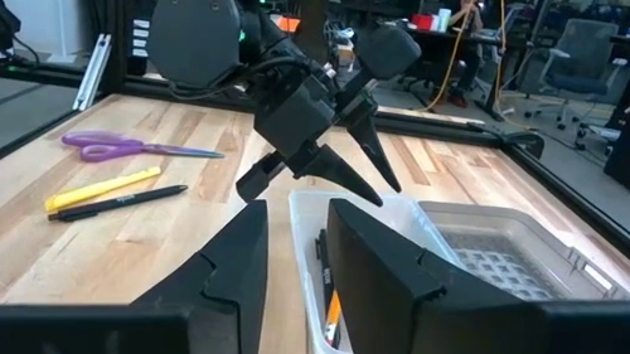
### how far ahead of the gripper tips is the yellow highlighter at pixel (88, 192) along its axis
28.9cm

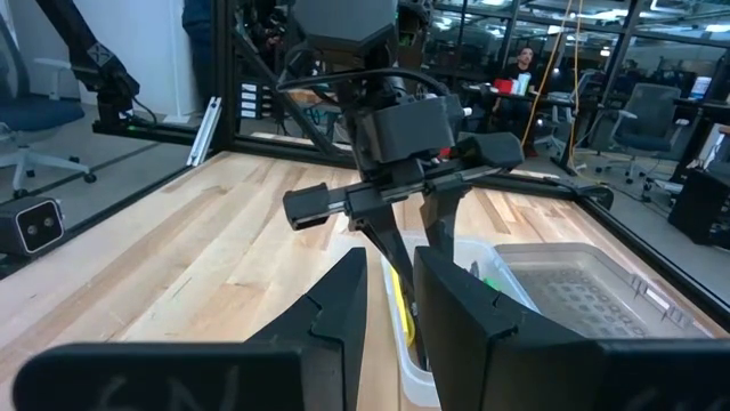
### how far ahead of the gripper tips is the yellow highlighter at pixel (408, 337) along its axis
17.1cm

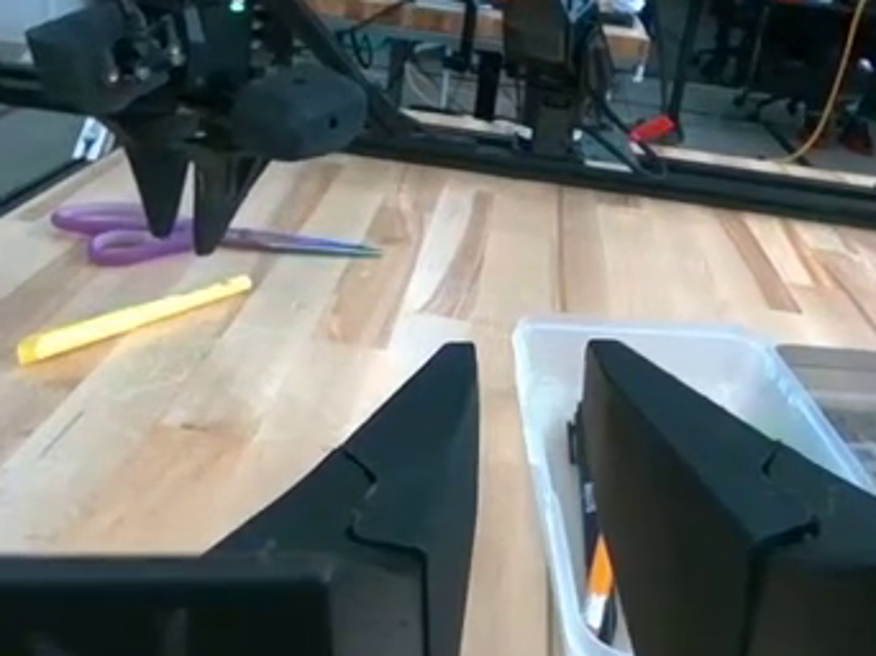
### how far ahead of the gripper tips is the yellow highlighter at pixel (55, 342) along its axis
26.7cm

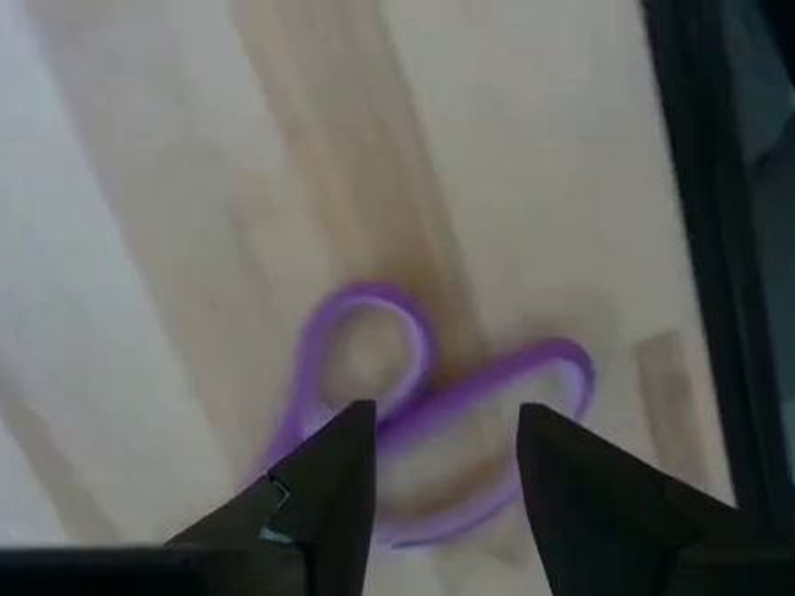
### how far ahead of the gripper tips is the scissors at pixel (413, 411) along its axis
5.5cm

